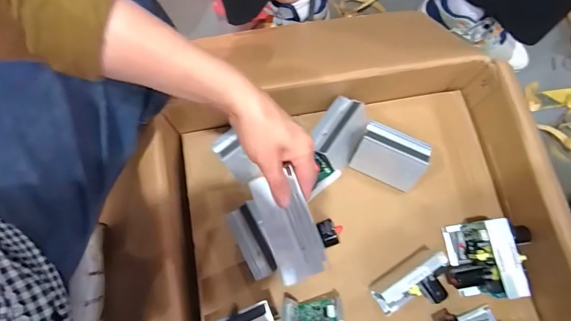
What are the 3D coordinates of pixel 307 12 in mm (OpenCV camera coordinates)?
(48, -330, 743)

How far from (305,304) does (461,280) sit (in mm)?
246

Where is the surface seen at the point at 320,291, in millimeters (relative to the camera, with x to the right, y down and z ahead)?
(59, 217, 552)

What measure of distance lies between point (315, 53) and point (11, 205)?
19.38 inches

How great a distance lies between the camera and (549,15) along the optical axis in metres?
0.619

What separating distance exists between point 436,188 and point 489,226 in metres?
0.111

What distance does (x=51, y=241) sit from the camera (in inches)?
16.18

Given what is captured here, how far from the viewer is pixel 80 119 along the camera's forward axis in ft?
1.233

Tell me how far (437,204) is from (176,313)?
456 mm

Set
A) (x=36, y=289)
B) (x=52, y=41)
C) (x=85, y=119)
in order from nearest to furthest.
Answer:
(x=52, y=41) → (x=36, y=289) → (x=85, y=119)

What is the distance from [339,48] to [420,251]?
0.383 meters

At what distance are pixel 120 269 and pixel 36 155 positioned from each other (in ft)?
0.790

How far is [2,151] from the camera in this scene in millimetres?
356

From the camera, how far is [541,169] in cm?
52.0

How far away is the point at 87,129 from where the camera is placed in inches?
15.03

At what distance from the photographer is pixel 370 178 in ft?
1.942

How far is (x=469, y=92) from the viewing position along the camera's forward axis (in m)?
0.612

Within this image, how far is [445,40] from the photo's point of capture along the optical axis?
591 mm

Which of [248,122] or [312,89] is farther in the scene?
[312,89]

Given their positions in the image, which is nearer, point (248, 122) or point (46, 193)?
point (248, 122)

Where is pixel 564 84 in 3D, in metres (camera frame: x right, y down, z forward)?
(0.696, -0.189, 0.832)

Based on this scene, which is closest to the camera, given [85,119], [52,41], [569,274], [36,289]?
[52,41]

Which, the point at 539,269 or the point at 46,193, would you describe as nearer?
the point at 46,193
